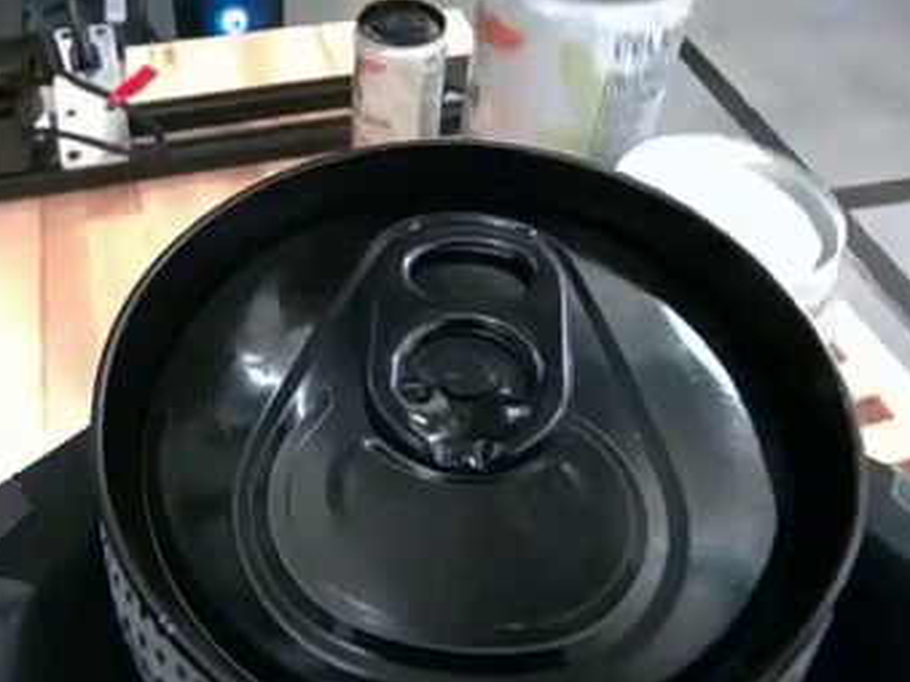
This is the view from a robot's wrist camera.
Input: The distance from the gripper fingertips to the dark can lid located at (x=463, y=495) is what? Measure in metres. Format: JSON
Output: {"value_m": 0.04}
